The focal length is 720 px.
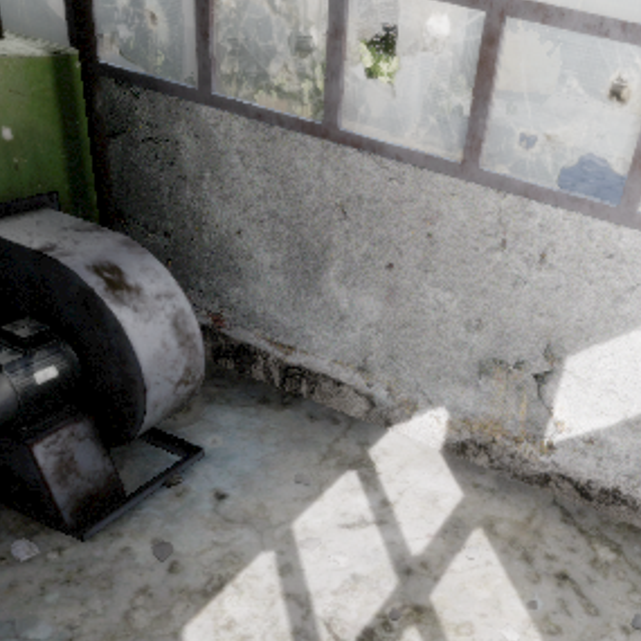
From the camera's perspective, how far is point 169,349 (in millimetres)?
5752

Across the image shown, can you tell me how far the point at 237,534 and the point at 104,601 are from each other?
1.10 m

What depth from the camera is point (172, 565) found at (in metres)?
5.50

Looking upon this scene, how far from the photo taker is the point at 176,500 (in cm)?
619

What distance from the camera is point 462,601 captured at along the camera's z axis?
5197mm

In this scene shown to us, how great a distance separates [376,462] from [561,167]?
1451 centimetres

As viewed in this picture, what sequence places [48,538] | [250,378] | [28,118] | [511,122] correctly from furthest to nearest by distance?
1. [511,122]
2. [250,378]
3. [28,118]
4. [48,538]

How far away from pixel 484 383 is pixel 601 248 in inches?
65.2

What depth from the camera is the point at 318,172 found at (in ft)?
22.2

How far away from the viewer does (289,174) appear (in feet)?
22.8

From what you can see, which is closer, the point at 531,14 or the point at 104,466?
the point at 531,14

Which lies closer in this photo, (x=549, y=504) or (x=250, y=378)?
(x=549, y=504)

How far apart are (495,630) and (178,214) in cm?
508

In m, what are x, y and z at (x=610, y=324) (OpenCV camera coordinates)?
(2.38, 0.03, 5.65)

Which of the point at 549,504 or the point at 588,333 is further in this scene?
the point at 549,504

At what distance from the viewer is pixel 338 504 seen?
6.20 m

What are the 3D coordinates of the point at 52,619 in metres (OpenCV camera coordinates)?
(-1.77, 2.05, 5.03)

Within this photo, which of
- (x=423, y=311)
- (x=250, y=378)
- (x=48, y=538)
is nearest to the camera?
(x=48, y=538)

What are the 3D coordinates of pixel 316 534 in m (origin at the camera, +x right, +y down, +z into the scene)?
(-0.03, 1.77, 5.86)

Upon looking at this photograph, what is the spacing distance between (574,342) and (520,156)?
581 inches

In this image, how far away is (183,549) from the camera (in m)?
5.66

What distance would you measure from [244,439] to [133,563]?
5.86ft

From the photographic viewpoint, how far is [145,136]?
7.72 metres
